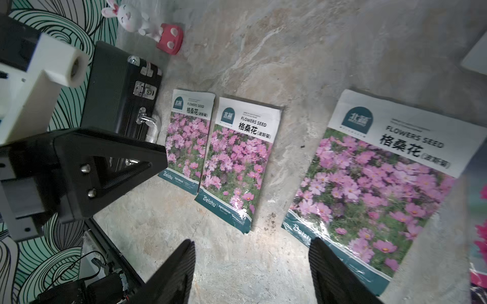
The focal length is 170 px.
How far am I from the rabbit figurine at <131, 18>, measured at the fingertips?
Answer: The rabbit figurine at <131, 18> lies roughly 403 mm from the fingertips.
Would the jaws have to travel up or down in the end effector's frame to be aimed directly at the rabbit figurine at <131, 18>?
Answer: In gripper coordinates, pointing straight at the rabbit figurine at <131, 18> requires the gripper to move up.
